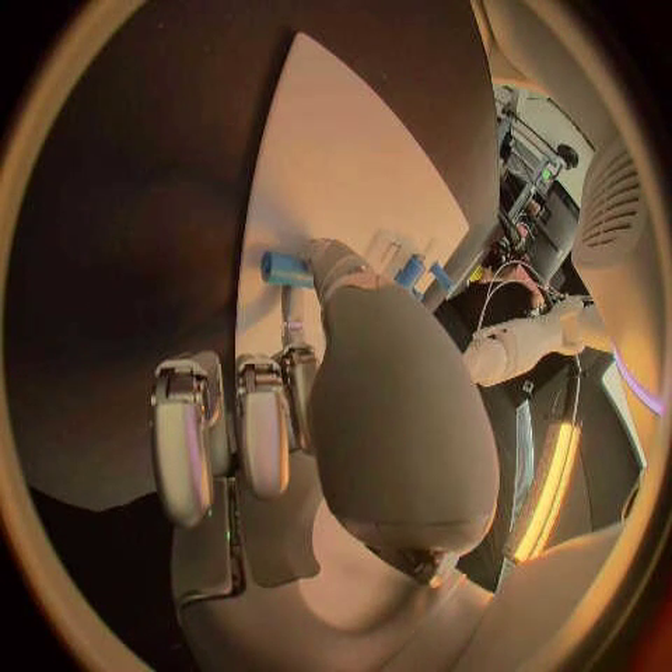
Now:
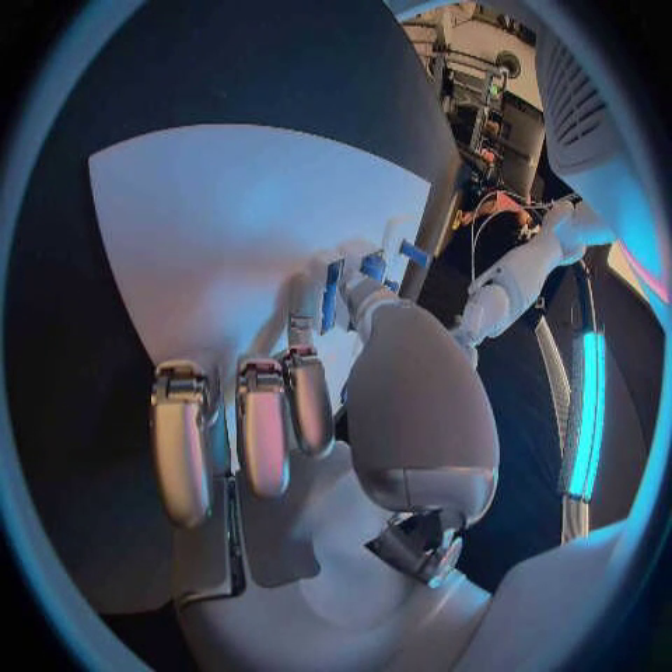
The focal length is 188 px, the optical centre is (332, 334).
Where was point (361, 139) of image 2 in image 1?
[441, 163]
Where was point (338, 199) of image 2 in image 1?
[411, 197]
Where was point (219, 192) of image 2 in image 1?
[356, 135]
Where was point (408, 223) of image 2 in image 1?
[443, 249]
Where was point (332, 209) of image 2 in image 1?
[406, 201]
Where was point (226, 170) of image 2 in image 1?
[367, 124]
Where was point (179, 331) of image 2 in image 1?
[280, 213]
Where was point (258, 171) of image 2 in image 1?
[381, 141]
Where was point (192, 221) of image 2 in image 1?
[333, 140]
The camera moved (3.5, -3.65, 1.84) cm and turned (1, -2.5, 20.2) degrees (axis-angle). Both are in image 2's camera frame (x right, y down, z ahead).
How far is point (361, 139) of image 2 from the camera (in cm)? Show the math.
In image 1: (441, 163)
Lens distortion: too large to triangulate
Depth by eye ≈ 11.1 cm
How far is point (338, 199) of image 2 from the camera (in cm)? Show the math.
In image 1: (411, 197)
Lens distortion: too large to triangulate
Depth by eye ≈ 12.4 cm
